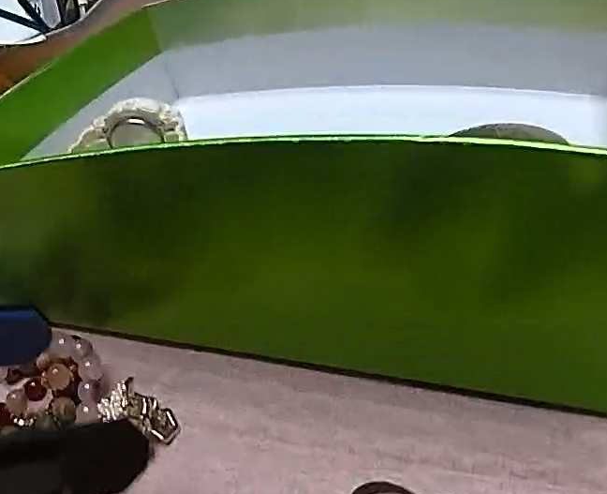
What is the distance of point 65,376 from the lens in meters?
0.174

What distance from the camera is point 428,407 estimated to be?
145 millimetres

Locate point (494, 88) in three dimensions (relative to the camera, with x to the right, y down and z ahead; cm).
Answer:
(9.8, -8.7, 28.8)

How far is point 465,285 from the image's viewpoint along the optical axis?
12.1cm

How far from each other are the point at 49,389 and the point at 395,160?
5.33 inches

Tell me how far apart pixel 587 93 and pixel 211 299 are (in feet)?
0.729

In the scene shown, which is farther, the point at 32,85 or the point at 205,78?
the point at 205,78

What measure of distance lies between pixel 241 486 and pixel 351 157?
0.087 m

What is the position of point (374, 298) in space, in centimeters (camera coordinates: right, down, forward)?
(1.7, 1.2, 13.5)

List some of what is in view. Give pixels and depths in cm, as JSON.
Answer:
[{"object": "box", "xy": [340, 261], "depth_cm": 13.1}]

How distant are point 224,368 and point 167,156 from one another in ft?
0.239

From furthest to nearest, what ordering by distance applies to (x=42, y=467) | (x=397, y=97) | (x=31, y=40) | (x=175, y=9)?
(x=31, y=40) → (x=175, y=9) → (x=397, y=97) → (x=42, y=467)

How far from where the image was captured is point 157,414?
0.523ft

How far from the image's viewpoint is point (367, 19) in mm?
294

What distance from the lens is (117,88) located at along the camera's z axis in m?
0.329

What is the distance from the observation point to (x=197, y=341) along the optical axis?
179 millimetres

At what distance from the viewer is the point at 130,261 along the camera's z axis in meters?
0.164

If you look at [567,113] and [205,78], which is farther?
[205,78]
